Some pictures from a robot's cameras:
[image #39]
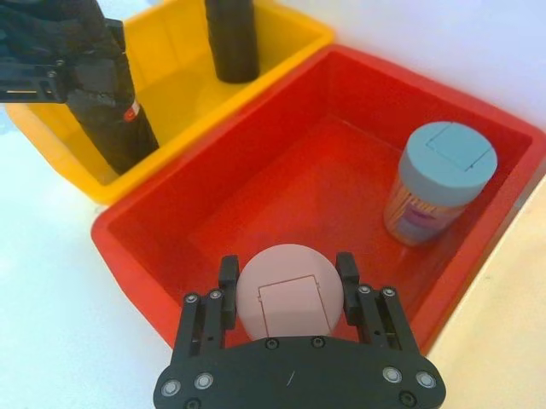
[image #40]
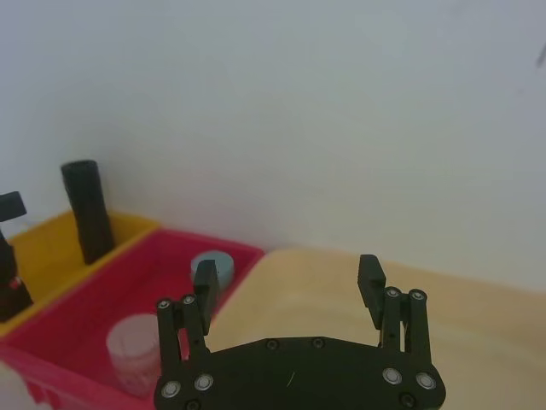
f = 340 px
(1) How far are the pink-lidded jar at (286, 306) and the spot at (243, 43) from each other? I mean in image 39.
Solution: 26.8 centimetres.
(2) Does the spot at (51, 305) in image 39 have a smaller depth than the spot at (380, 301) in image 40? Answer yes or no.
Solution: No.
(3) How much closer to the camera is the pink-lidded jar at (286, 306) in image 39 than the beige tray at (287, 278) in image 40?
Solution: 30.2 centimetres.
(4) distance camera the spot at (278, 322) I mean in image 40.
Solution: 42.1 centimetres.
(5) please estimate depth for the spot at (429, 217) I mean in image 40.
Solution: 35.6 centimetres.
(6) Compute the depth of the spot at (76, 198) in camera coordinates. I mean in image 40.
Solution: 47.1 centimetres.
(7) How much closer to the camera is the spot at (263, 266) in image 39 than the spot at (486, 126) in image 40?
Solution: 15.4 centimetres.
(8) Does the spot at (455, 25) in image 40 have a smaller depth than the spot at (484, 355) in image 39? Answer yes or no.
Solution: No.
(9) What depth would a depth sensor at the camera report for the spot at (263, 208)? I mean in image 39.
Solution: 27.4 centimetres.
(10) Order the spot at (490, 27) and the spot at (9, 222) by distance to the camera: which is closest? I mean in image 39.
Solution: The spot at (490, 27).
